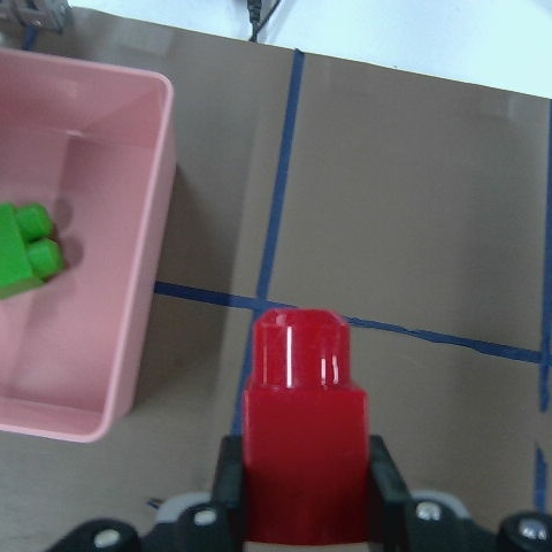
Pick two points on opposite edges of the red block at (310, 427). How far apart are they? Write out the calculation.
Physical size ≈ 3.1 cm
Edge pixels: (244, 427), (367, 427)
Size in the image = 367 - 244 = 123 px
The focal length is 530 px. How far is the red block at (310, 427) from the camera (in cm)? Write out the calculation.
Distance from the camera = focal length · physical size / size in the image = 530 · 3.1 / 123 = 13.4 cm
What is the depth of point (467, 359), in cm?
43.2
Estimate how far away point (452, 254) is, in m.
0.451
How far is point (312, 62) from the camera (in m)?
0.485
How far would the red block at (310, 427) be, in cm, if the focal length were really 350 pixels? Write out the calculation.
Distance from the camera = focal length · physical size / size in the image = 350 · 3.1 / 123 = 8.8 cm
